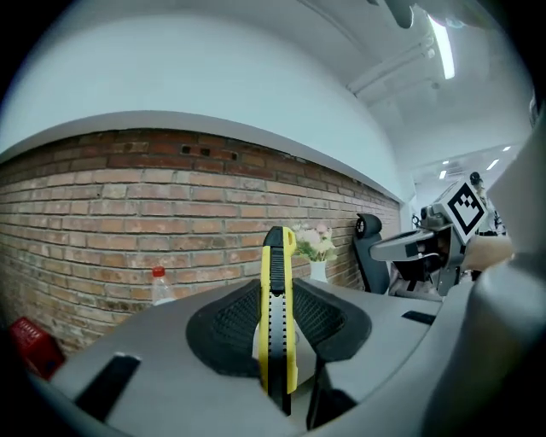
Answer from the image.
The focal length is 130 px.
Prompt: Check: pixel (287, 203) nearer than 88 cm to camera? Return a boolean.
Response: true

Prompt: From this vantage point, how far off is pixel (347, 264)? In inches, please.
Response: 31.7 in.

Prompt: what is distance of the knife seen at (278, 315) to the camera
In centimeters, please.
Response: It's 9.8 cm away.

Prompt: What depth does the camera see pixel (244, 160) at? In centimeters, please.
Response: It's roughly 51.0 cm from the lens.

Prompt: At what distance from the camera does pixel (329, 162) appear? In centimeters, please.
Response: Roughly 64.9 cm from the viewpoint.

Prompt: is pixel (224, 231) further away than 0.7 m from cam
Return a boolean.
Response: false

